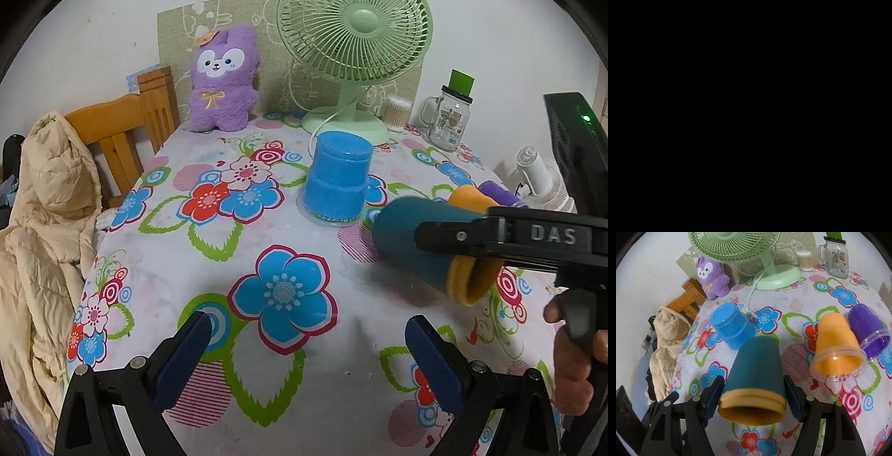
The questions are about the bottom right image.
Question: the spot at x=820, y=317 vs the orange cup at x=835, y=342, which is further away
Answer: the spot at x=820, y=317

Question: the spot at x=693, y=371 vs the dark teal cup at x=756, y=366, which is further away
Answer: the spot at x=693, y=371

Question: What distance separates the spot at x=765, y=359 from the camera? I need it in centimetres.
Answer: 10.2 cm

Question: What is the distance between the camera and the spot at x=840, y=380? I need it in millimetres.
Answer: 113 mm

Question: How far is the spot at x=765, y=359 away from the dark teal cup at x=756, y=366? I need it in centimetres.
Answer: 1.5 cm

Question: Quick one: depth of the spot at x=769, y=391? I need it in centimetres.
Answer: 7.5 cm

